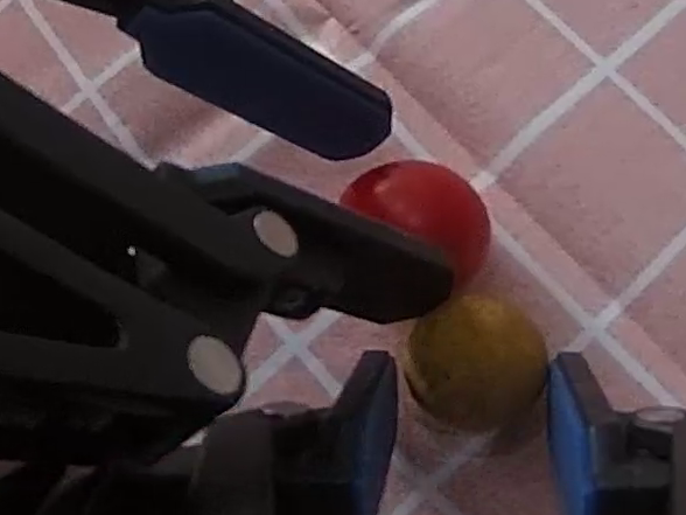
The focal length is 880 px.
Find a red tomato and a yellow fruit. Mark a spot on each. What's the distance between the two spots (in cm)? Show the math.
Red tomato: at (419, 197), depth ≈ 16.3 cm
Yellow fruit: at (477, 356), depth ≈ 15.1 cm
Difference across the image ≈ 3.0 cm
Depth difference = 16.3 - 15.1 = 1.2 cm
Distance = sqrt(difference across the image^2 + depth difference^2) = sqrt(3.0^2 + 1.2^2) = 3.2 cm
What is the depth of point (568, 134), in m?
0.19
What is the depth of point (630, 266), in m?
0.18
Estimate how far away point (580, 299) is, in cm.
17.9
